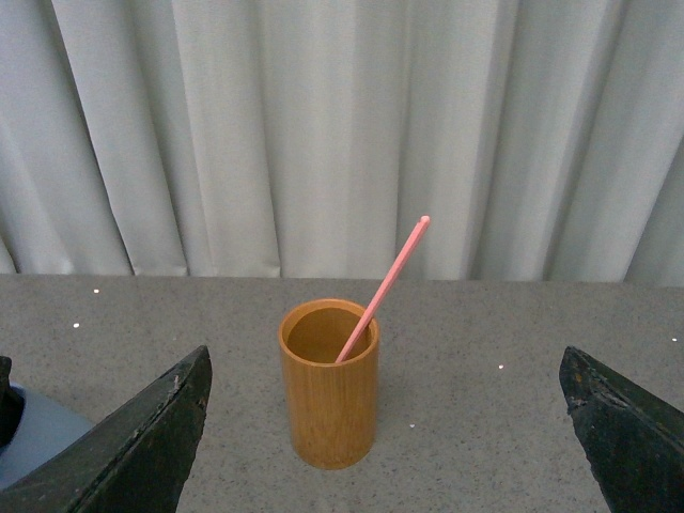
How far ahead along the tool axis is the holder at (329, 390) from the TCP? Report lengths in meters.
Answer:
0.157 meters.
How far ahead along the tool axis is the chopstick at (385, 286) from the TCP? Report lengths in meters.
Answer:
0.209 meters.
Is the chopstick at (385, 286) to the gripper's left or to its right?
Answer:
Right.
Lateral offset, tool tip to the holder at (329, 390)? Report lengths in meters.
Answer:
0.018 meters to the left.
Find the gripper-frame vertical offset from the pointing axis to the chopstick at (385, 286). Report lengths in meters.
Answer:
0.118 meters down.
